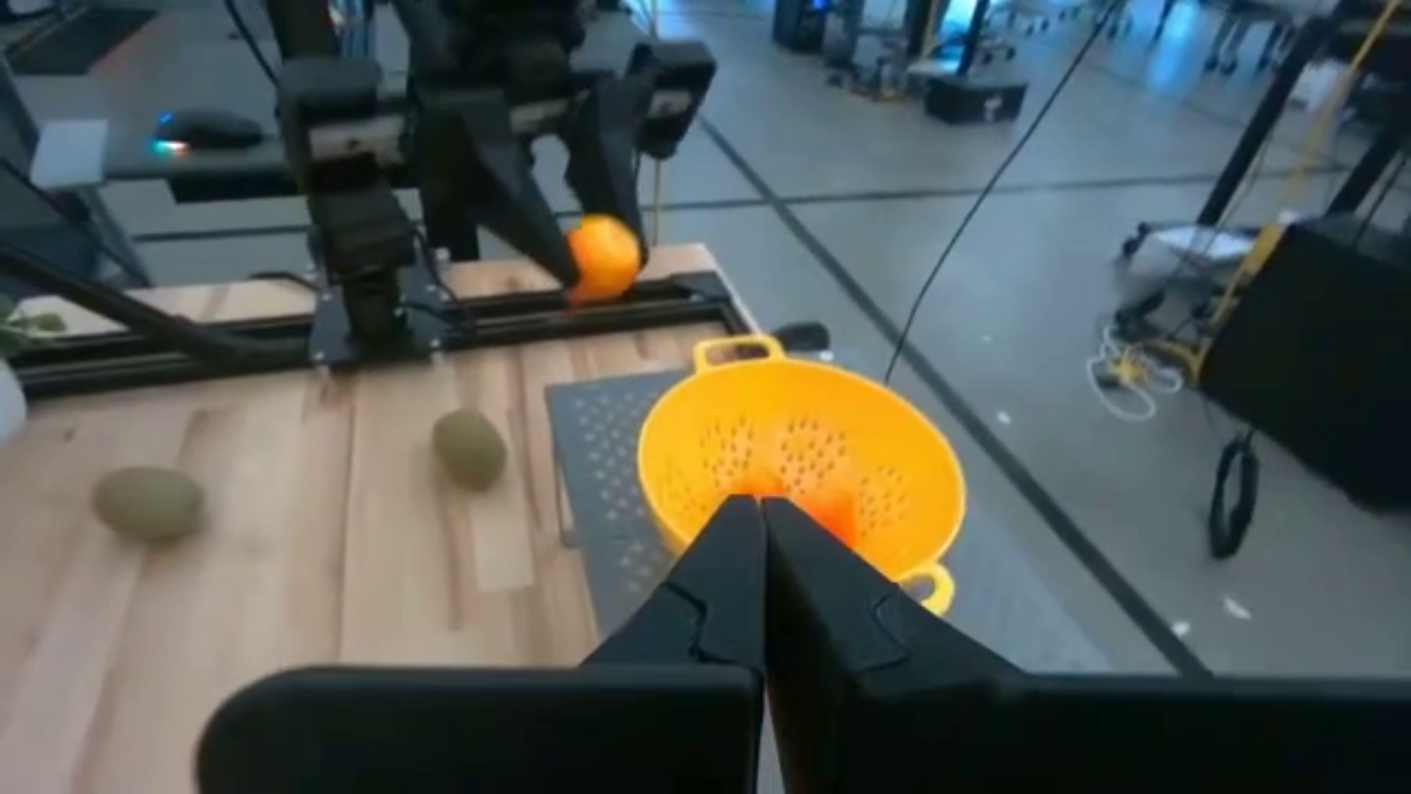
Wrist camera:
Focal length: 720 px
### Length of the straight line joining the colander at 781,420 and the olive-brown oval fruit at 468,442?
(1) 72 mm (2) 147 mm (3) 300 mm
3

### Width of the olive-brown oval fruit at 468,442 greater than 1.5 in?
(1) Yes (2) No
1

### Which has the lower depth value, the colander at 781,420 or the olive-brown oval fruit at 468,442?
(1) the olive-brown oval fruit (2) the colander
2

